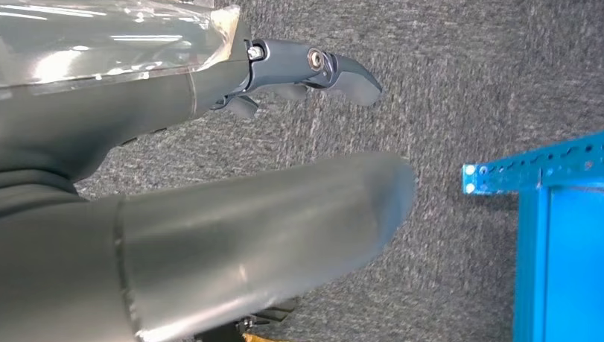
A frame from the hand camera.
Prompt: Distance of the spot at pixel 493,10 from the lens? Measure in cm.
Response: About 35.6 centimeters

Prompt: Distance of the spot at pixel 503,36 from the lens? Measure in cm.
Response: About 35.5 centimeters

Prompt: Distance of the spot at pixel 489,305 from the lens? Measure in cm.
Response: About 34.4 centimeters

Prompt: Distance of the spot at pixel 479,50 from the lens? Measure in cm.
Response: About 35.7 centimeters

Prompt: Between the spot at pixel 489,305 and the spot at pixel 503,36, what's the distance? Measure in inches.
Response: About 11.7 inches

